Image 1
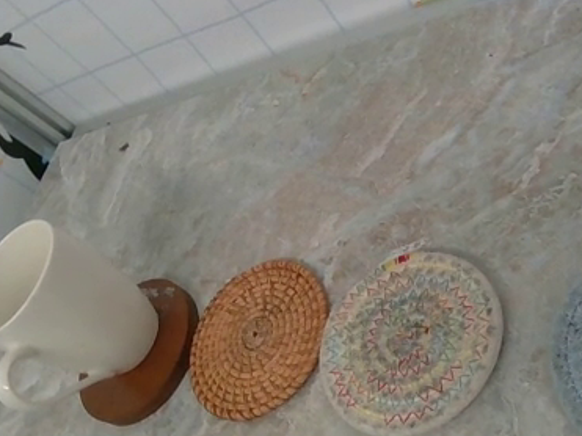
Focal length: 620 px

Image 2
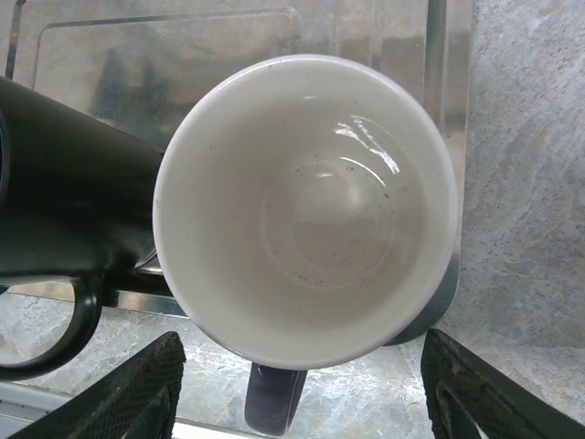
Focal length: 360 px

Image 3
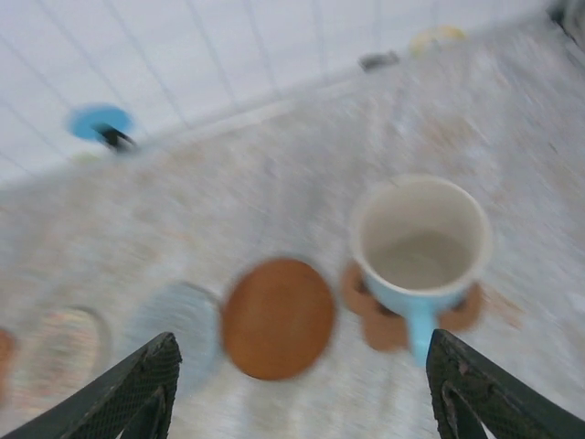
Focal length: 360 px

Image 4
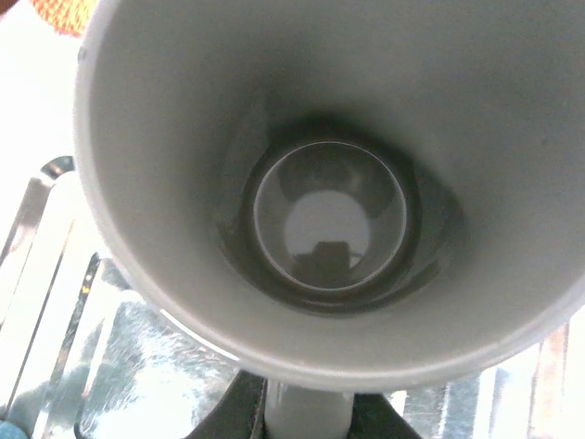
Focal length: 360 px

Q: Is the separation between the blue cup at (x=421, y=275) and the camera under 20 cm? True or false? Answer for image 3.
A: False.
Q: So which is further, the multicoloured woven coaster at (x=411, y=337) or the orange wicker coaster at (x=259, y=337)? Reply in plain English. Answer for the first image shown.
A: My answer is the orange wicker coaster.
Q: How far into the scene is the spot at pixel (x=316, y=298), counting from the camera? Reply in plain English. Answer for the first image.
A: About 37.7 cm from the camera.
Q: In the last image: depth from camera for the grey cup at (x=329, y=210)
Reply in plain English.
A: 14.7 cm or so.
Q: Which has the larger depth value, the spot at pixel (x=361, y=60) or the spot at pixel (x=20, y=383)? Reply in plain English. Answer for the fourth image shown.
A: The spot at pixel (x=20, y=383), by depth.
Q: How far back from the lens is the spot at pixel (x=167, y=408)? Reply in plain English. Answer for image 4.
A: It's about 20.6 cm away.
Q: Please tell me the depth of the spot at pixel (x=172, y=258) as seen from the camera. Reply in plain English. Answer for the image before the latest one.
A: Approximately 39.3 cm.
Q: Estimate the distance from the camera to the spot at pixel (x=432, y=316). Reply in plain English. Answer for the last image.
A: About 6.5 cm from the camera.
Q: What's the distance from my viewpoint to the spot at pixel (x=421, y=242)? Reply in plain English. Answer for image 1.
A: It's roughly 35.9 cm from the lens.
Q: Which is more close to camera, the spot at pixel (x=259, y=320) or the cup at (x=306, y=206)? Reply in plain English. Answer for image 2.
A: Should be the spot at pixel (x=259, y=320).
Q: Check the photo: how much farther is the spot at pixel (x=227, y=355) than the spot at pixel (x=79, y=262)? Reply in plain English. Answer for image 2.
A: My estimate is 3.9 cm.
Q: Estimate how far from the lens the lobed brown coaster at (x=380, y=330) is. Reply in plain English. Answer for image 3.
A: Around 30.1 cm.
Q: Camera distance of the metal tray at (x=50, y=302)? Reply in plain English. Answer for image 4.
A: 22.5 cm, roughly.
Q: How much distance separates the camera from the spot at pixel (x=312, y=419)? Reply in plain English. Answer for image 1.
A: Its depth is about 33.8 cm.
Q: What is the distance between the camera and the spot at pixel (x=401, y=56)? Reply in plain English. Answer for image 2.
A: Somewhere near 18.1 cm.
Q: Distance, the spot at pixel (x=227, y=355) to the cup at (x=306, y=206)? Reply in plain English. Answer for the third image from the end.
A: The distance is about 9.2 cm.
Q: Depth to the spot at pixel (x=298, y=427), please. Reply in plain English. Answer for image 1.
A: The depth is 34.0 cm.
